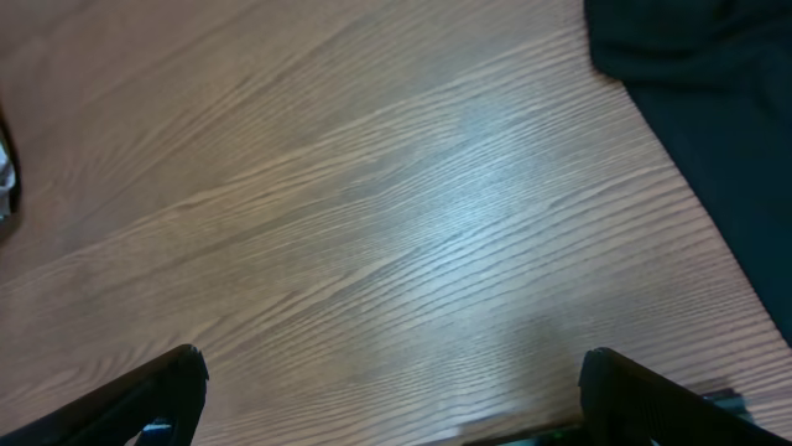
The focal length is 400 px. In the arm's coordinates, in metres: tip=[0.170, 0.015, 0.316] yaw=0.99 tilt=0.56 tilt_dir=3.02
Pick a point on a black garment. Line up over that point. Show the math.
Black garment: at (697, 53)
Where the gripper would land: (480, 278)
Gap right in the picture: about 0.189 m
Gap up in the picture: about 0.199 m
Picture right, in the arm's axes = (cos(yaw), sin(yaw)) = (cos(0.99), sin(0.99)) = (0.549, 0.836)
Picture up, in the arm's axes = (-sin(yaw), cos(yaw)) = (-0.836, 0.549)
Move = gap right * picture right + gap up * picture up = 0.189 * (0.549, 0.836) + 0.199 * (-0.836, 0.549) = (-0.063, 0.267) m
New position = tip + move = (0.170, 0.015) + (-0.063, 0.267) = (0.107, 0.282) m
Distance to move = sqrt((-0.063)^2 + 0.267^2) = 0.274 m
Lined up already (within 0.02 m)? 0.274 >= 0.02, so no
